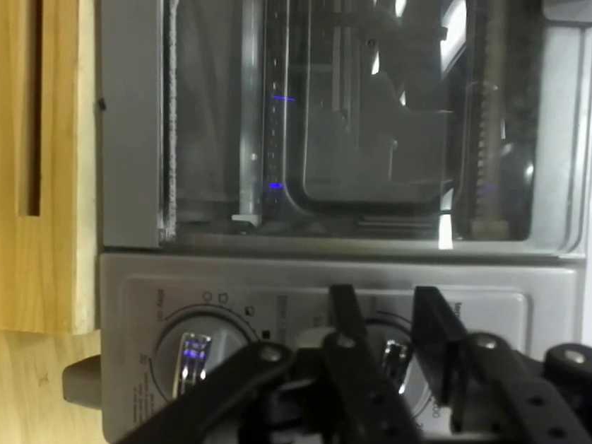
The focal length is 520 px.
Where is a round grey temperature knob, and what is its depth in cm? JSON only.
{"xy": [203, 338], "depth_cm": 17.4}
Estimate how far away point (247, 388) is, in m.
0.107
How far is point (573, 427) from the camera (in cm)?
9.0
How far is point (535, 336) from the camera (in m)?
0.182
